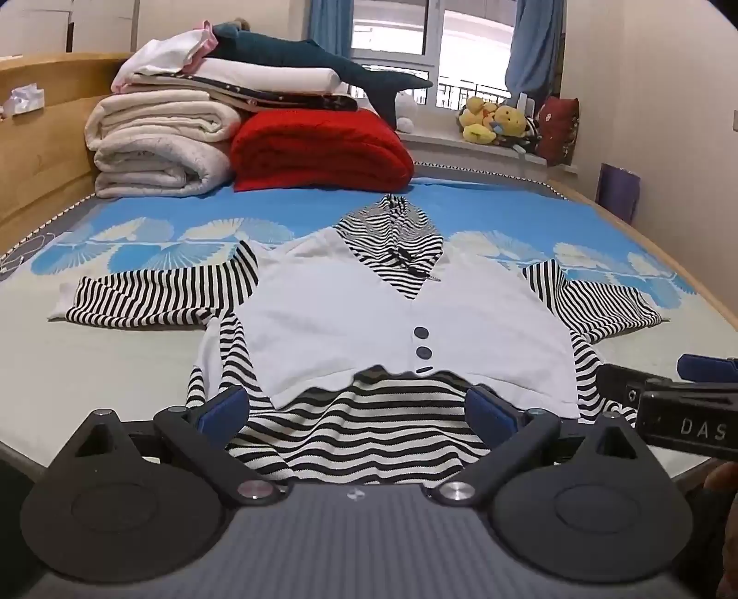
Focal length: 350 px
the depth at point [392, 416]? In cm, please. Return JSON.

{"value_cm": 33.3}

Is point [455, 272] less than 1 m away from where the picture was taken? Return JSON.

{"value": true}

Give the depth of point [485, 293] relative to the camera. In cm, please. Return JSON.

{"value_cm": 55.9}

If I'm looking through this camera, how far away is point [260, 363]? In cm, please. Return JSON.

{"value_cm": 37.2}

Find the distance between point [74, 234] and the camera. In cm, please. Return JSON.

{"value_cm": 69.9}

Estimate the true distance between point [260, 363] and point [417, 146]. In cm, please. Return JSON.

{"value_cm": 135.7}

